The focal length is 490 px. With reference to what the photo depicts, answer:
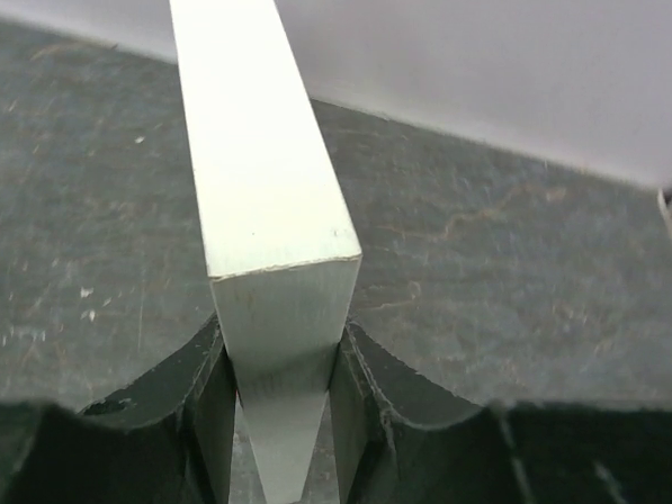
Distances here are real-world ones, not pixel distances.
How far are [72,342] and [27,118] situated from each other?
0.977 feet

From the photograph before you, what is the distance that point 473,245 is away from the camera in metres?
0.54

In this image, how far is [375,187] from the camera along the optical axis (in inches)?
22.36

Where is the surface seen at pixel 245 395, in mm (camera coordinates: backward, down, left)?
(-130, 39, 24)

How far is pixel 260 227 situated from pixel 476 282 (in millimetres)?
457

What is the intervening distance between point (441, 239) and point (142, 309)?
12.52 inches

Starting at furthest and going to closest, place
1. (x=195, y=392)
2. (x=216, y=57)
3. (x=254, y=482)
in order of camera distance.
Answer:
1. (x=254, y=482)
2. (x=216, y=57)
3. (x=195, y=392)

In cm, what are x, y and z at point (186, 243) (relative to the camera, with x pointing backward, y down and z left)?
(-47.4, -0.8, 15.0)

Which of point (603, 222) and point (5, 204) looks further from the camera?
point (603, 222)

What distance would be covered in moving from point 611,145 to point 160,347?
23.47 inches

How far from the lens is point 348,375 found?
0.09m

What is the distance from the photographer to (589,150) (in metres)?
0.66

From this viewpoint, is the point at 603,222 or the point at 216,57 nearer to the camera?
the point at 216,57

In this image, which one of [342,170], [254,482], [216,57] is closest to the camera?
[216,57]

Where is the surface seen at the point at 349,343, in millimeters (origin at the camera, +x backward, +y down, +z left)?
(-107, 20, -3)

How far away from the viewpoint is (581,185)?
636mm

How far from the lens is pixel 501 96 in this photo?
624 millimetres

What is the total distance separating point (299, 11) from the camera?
0.58 meters

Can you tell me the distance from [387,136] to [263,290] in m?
0.56

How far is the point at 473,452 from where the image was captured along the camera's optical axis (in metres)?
0.04

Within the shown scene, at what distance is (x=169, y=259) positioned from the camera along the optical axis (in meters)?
0.46

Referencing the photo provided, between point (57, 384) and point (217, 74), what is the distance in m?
0.36

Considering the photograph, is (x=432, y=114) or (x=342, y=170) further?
(x=432, y=114)
